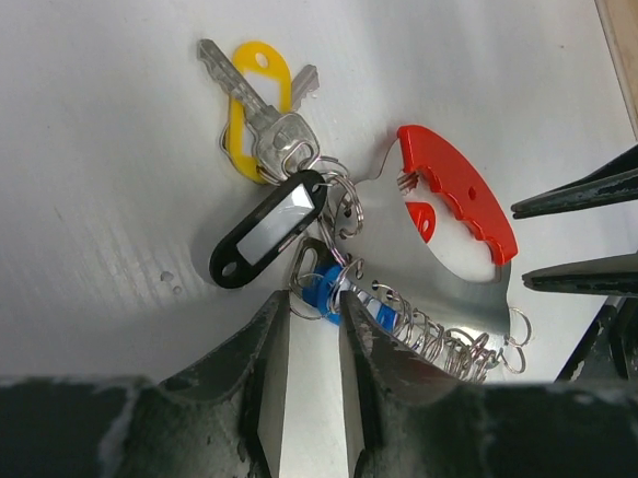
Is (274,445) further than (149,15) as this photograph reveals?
No

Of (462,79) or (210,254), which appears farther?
(462,79)

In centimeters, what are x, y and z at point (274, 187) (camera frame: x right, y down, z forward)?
(-1.6, -1.8, 15.1)

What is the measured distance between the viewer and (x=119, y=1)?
120 millimetres

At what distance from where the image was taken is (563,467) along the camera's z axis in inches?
1.15

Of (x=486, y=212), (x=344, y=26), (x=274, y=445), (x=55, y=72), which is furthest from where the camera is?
(x=486, y=212)

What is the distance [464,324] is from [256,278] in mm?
119

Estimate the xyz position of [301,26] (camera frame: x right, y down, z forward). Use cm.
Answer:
(-0.7, -7.9, 16.0)

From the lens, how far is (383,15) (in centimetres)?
18.8

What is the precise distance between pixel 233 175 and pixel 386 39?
0.332 ft

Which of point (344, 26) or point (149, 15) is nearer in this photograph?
point (149, 15)

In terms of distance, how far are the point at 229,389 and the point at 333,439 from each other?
11.2 centimetres

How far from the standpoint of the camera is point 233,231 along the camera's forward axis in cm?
13.2

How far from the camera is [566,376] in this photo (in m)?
0.30

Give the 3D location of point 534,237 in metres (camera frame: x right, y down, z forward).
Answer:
(0.138, -0.001, 0.272)

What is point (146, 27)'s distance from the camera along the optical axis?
0.12 m

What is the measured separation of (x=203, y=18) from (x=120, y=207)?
66 millimetres

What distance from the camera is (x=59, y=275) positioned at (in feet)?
0.36

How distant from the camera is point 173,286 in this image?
128 millimetres

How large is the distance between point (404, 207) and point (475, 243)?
67 millimetres

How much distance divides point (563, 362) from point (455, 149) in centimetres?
19.1

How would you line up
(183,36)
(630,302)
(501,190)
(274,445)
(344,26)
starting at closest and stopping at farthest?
1. (274,445)
2. (183,36)
3. (344,26)
4. (501,190)
5. (630,302)

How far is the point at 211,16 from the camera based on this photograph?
0.451 feet
